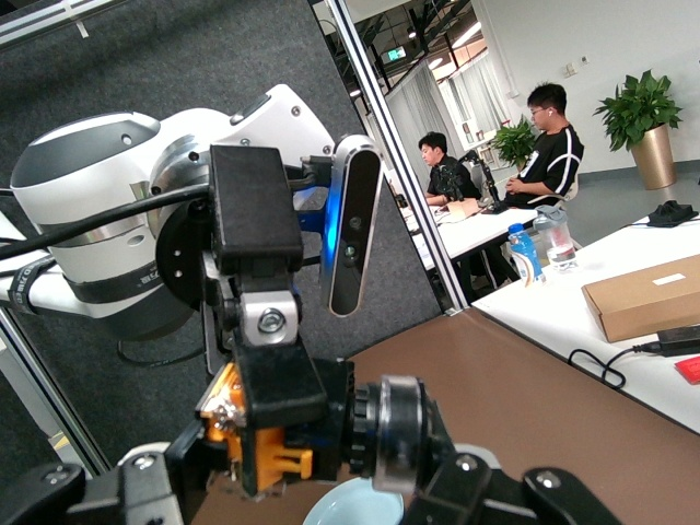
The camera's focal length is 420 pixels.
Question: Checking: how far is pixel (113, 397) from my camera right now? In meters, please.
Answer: 1.266 meters.

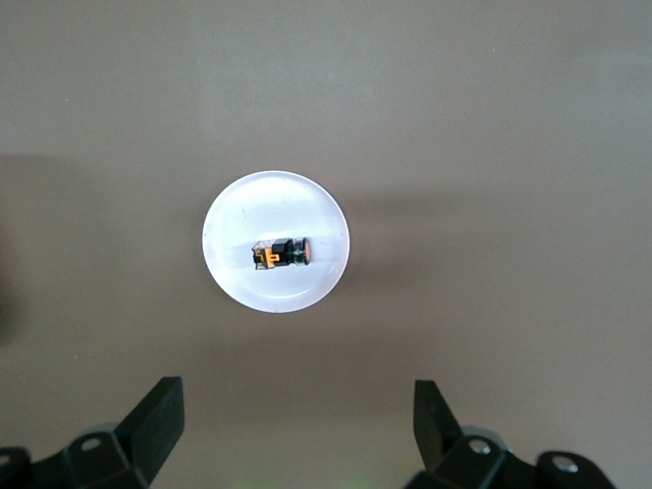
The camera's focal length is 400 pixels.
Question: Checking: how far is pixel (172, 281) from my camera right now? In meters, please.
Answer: 0.525 meters.

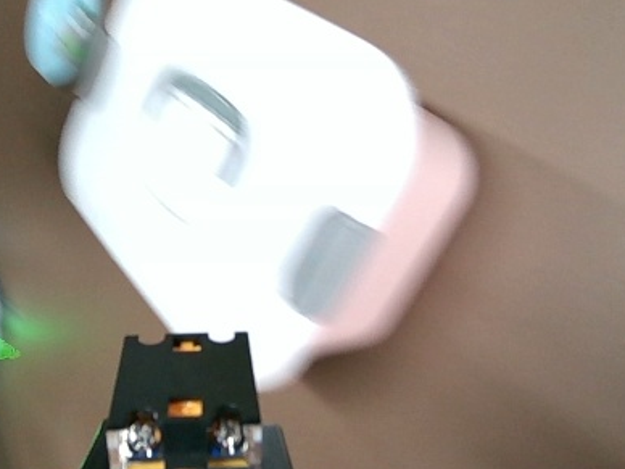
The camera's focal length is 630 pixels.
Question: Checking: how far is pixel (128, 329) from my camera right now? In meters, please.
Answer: 0.732 meters.

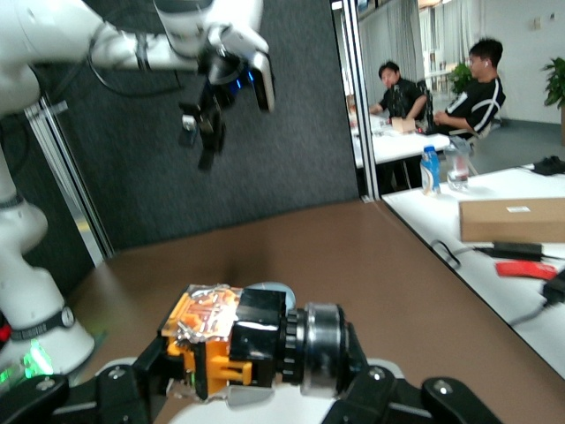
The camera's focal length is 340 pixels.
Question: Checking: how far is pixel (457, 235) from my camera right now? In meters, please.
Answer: 1.038 meters.

